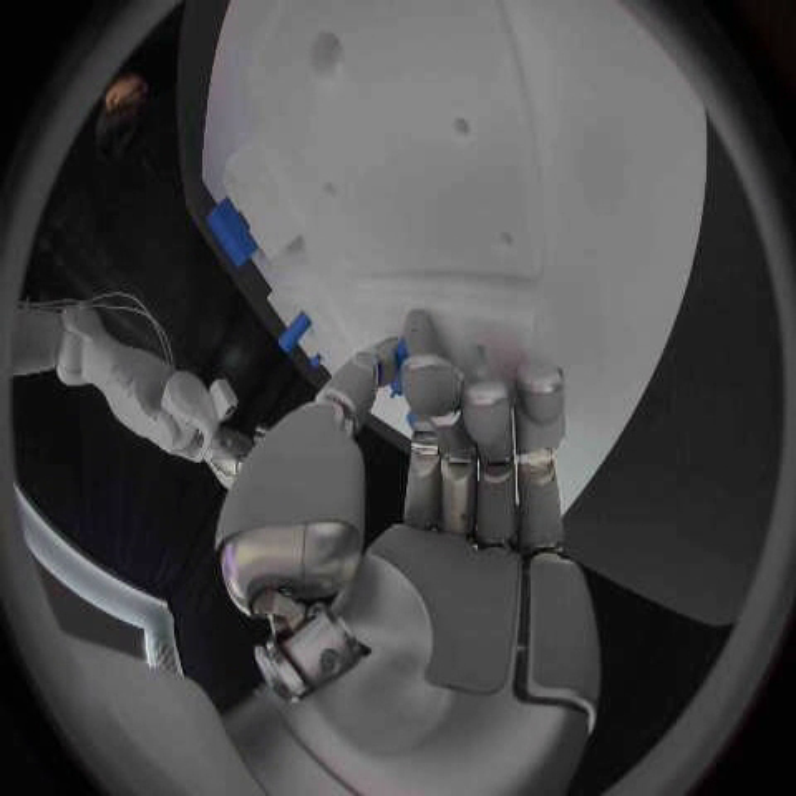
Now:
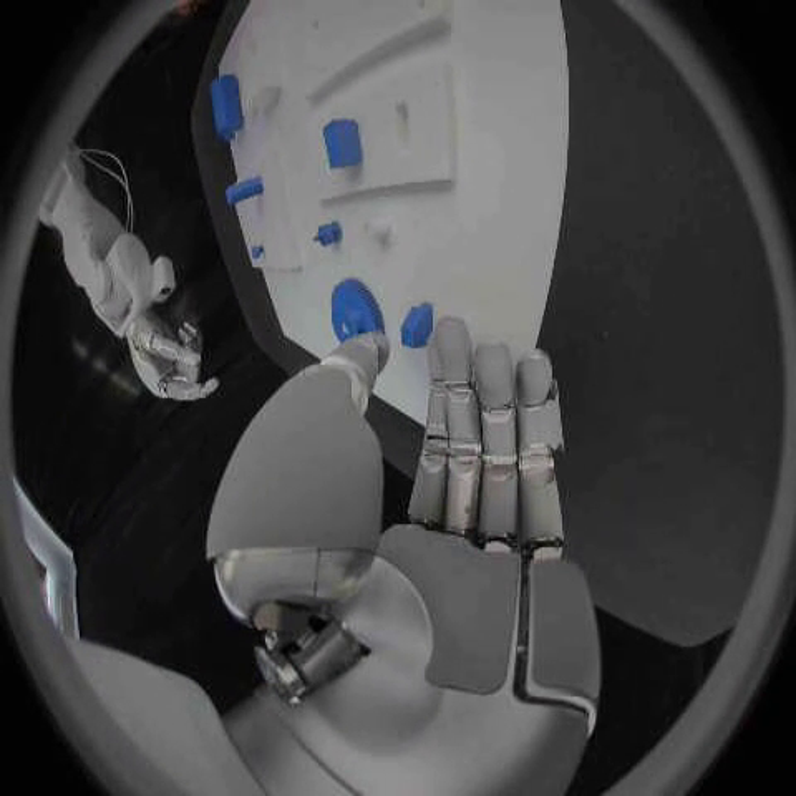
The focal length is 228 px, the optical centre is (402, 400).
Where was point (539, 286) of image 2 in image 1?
[590, 467]
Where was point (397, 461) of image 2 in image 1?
hidden
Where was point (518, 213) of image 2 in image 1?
[580, 433]
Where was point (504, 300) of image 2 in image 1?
[563, 465]
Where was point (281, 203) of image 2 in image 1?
[335, 336]
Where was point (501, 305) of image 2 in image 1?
[561, 466]
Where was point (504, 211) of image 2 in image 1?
[570, 429]
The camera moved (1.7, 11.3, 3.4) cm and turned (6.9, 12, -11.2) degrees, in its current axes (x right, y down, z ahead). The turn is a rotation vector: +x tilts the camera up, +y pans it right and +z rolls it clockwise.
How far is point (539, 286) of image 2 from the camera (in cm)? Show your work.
In image 1: (590, 467)
Lens distortion: too large to triangulate
Depth by eye ≈ 9.3 cm
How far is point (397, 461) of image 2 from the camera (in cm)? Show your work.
In image 1: hidden, so can't triangulate
Depth by eye ≈ 33.4 cm
